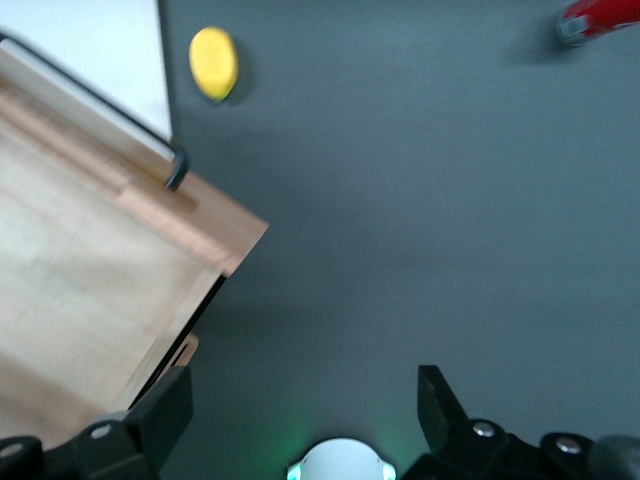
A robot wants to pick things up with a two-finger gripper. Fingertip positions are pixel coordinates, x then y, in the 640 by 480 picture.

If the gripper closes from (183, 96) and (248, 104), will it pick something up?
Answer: No

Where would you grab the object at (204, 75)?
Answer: [[190, 69], [246, 66]]

